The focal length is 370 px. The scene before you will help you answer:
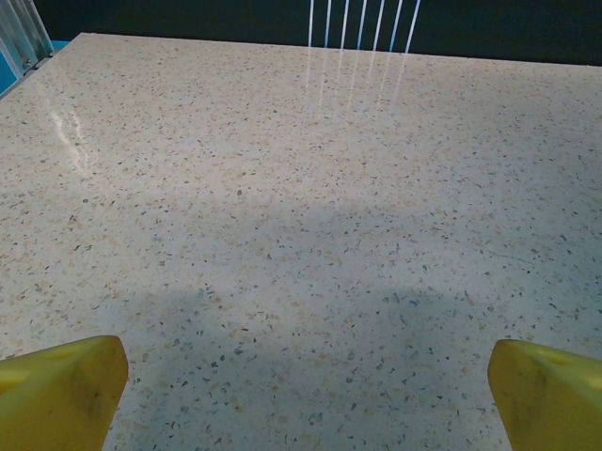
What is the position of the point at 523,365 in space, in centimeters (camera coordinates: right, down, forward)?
(4.8, 3.1, 7.9)

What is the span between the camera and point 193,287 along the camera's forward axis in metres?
0.20

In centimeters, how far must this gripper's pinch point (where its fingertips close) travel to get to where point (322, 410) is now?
7.9

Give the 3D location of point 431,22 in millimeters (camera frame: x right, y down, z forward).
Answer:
(140, -218, 390)

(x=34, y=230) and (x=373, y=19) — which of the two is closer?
(x=34, y=230)

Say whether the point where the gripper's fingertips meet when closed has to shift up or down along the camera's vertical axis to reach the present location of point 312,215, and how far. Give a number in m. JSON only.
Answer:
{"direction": "up", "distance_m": 0.040}

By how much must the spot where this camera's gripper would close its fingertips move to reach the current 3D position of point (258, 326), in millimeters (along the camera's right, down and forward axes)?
(-23, 16, 89)

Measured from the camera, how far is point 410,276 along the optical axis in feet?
0.68

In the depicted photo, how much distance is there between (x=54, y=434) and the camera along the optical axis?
0.07 m

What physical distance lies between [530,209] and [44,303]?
0.30 meters

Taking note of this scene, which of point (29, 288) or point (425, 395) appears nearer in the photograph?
point (425, 395)

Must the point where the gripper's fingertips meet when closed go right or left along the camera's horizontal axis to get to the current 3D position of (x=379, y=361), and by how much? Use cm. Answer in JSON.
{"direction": "right", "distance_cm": 3.6}

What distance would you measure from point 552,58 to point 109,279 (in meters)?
0.50

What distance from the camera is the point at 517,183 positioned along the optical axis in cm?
26.5

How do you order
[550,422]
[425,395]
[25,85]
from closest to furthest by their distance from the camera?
[550,422]
[425,395]
[25,85]

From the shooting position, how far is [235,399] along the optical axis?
15.9 centimetres

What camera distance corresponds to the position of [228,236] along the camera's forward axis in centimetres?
22.0

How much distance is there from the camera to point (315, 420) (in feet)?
0.51

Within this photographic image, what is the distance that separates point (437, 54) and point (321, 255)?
32.6cm

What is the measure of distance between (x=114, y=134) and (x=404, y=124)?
0.24m

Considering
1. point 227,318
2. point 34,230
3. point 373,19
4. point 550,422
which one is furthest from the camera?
point 373,19

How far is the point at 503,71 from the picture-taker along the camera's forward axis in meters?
0.39

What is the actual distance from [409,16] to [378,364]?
36.7 cm

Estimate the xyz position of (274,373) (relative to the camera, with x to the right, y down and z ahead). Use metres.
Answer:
(-0.012, 0.068, 0.167)

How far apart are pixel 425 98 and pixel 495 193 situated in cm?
13.1

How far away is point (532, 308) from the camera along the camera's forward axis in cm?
19.6

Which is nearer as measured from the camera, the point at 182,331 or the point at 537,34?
the point at 182,331
